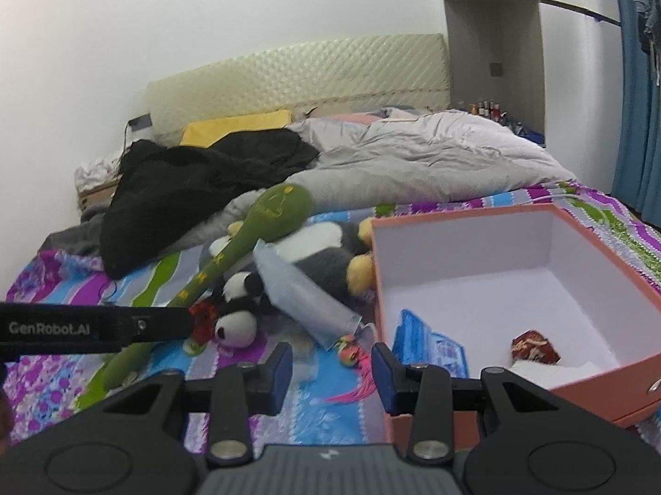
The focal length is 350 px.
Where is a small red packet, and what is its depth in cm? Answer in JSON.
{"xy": [534, 347], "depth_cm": 34.1}
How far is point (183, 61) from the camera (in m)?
1.676
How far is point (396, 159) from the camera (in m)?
0.816
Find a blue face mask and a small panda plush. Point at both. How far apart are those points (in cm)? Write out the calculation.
Blue face mask: at (302, 297), depth ≈ 43.0 cm
Small panda plush: at (237, 327), depth ≈ 44.2 cm
Gap in the image plane ≈ 9.9 cm
Depth gap = 44.2 - 43.0 = 1.2 cm
Straight-line distance = √(gap in the image plane² + depth gap²) = √(9.9² + 1.2²) = 10.0 cm
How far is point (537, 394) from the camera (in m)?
0.072
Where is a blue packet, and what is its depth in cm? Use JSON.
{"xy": [427, 343], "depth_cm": 35.4}
